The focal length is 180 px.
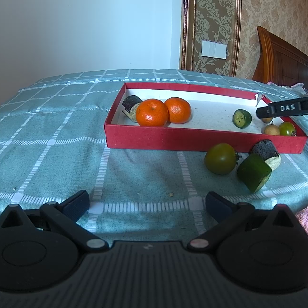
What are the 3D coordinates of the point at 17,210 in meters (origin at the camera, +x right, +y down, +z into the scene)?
(-0.074, 0.032, 0.071)

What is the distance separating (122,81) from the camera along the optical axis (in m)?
0.461

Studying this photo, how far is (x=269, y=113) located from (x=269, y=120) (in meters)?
0.086

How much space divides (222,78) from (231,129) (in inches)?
17.11

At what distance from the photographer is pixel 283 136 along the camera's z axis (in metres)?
0.195

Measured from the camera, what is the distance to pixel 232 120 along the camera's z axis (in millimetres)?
289

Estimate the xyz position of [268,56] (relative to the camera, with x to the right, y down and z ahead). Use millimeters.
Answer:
(764, -632, 850)

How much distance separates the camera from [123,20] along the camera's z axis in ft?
2.149

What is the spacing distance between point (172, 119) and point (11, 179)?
0.228 metres

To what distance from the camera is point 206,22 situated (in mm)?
688

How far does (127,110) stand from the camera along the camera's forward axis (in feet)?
0.832

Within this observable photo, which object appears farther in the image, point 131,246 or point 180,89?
point 180,89

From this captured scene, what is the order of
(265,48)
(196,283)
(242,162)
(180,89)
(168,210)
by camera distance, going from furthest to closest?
(265,48) → (180,89) → (242,162) → (168,210) → (196,283)

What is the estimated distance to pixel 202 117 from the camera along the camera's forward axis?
0.288m

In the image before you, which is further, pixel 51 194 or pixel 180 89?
pixel 180 89

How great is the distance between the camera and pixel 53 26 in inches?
21.88

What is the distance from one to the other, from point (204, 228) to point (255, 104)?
34.6 centimetres

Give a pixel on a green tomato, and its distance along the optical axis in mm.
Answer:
(221,159), 171 mm
